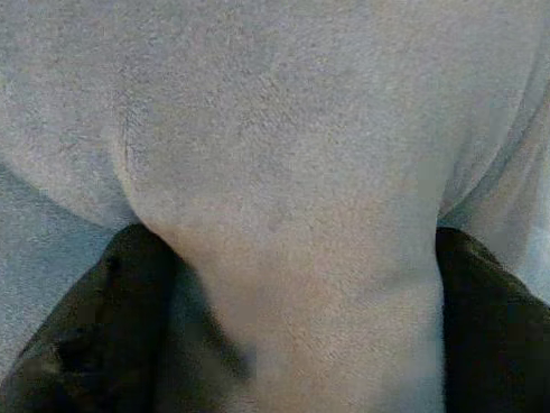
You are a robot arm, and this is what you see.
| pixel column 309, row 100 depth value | 0.069 meters |
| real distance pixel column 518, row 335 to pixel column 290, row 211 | 0.038 meters |
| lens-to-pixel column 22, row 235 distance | 0.087 meters |
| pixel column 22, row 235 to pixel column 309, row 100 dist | 0.061 meters |
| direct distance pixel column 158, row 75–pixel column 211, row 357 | 0.050 meters |
